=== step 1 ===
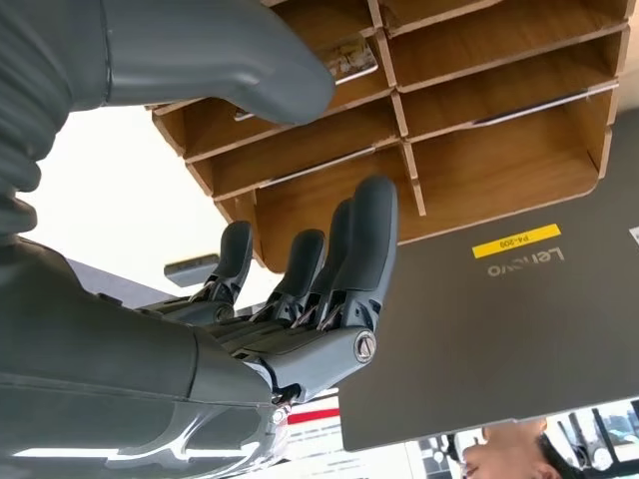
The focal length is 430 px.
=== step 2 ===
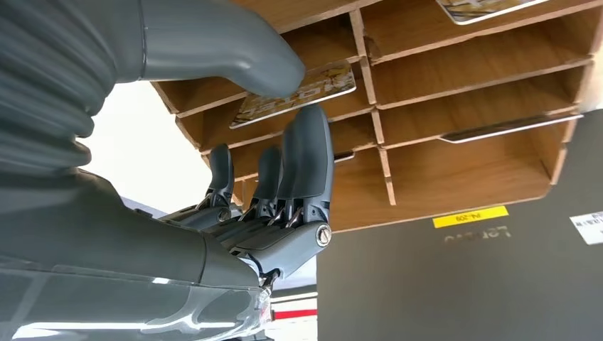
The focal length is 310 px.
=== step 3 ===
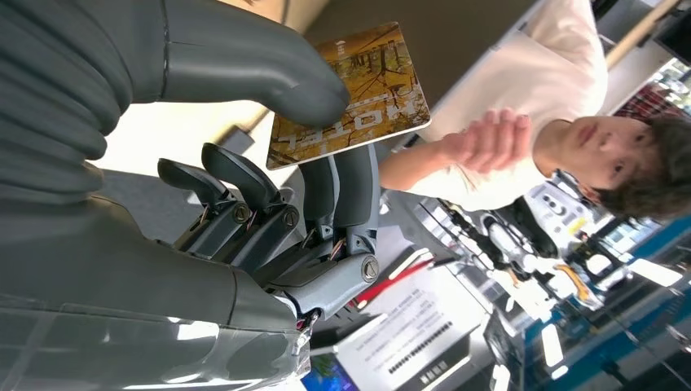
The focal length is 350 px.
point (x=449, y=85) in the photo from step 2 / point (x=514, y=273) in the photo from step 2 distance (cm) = 22
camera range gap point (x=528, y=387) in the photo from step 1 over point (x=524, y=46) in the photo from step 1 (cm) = 12
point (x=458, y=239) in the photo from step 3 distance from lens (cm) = 408
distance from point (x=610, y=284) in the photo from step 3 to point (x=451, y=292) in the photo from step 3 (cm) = 467
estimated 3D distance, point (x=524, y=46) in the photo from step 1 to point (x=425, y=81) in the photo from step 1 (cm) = 4
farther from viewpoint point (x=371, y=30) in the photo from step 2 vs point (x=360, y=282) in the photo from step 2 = point (x=360, y=282) in the photo from step 2
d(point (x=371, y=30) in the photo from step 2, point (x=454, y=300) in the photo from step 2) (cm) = 26
